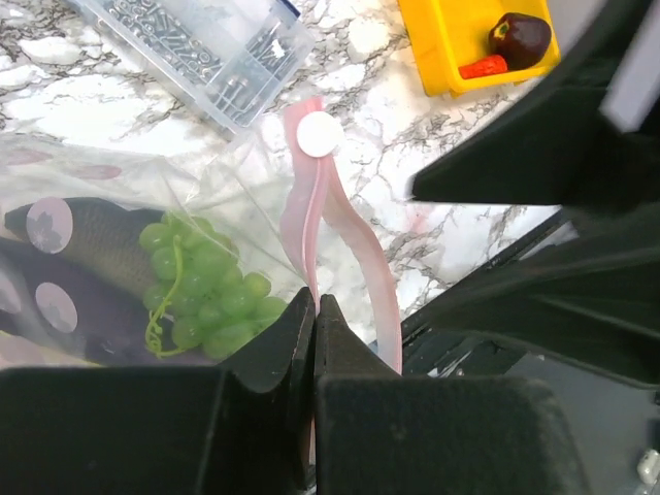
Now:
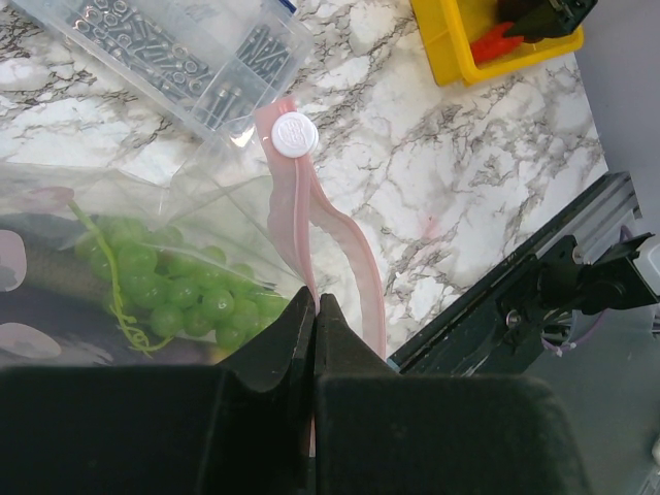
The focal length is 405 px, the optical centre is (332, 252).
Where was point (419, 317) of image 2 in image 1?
[404, 306]
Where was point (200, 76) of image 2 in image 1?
[212, 66]
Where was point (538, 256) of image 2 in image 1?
[521, 261]
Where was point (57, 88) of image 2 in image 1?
[86, 64]
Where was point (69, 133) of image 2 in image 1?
[93, 104]
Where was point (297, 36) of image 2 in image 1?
[300, 40]
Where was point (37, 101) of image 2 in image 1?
[67, 74]
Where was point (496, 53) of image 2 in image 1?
[480, 68]
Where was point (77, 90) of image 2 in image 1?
[103, 68]
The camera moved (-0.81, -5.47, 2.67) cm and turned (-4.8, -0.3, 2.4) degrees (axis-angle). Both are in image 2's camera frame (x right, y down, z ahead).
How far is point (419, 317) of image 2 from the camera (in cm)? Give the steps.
Match in image 1: (404, 306)
Lens distortion: small
Without the rotation = (404, 306) rotated by (4.8, 0.3, -2.4) degrees = (407, 269)
Shift in y = 269 - 317 = -48 px
Pixels from centre = 269 - 252 = 17 px
Depth = (focal length · move down - pixels from centre · move ahead) / shift = (405 · (-5.47) - 17 · 2.67) / (-48) = (-2215.35 - 45.39) / (-48) = -2260.74 / (-48) = 47.1 cm
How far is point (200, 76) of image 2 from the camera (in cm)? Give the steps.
Match in image 1: (212, 66)
Lens distortion: small
Without the rotation = (212, 66) rotated by (4.8, 0.3, -2.4) degrees = (200, 29)
Shift in y = 29 - 76 = -47 px
Pixels from centre = 29 - 252 = -223 px
Depth = (focal length · move down - pixels from centre · move ahead) / shift = (405 · (-5.47) - (-223) · 2.67) / (-47) = (-2215.35 - (-595.41)) / (-47) = -1619.94 / (-47) = 34.5 cm
